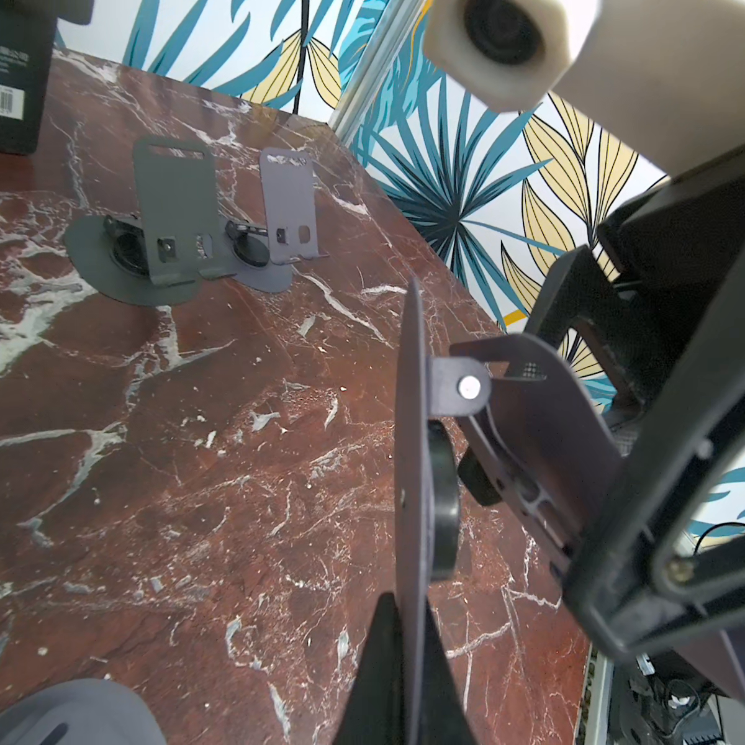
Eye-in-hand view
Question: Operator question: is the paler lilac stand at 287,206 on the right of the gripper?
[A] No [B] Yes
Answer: [A] No

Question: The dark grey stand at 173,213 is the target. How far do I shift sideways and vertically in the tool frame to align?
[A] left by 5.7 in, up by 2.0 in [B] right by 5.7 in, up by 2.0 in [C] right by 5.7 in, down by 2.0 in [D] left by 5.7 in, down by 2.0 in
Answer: [A] left by 5.7 in, up by 2.0 in

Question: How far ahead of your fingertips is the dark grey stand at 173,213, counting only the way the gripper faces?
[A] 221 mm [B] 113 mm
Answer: [A] 221 mm

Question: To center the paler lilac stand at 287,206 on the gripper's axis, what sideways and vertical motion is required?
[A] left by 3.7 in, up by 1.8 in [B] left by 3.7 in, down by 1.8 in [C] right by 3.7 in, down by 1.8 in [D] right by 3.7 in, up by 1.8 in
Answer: [A] left by 3.7 in, up by 1.8 in

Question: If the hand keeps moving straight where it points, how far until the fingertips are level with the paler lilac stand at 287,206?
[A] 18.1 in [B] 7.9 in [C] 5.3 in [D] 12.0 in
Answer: [D] 12.0 in

